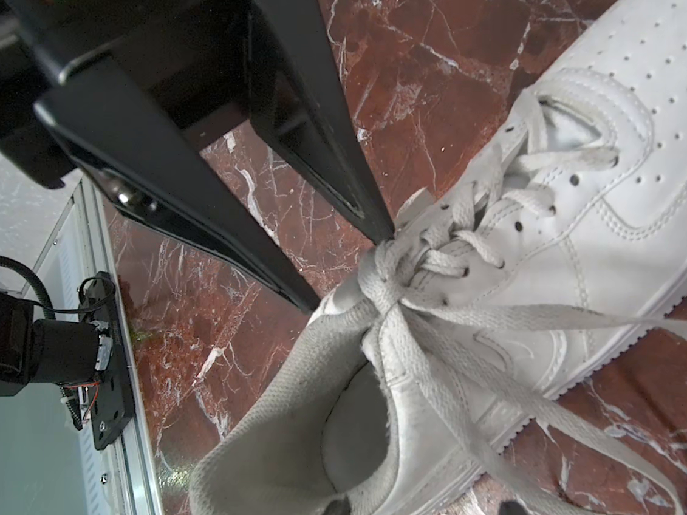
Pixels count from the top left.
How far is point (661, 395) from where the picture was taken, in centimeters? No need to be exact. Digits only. 15
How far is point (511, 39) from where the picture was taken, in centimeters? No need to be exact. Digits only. 25
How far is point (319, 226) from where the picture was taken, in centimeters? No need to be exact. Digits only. 33
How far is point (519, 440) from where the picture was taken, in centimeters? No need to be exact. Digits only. 19
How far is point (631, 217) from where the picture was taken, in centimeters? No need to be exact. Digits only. 13
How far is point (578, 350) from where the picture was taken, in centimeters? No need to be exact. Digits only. 14
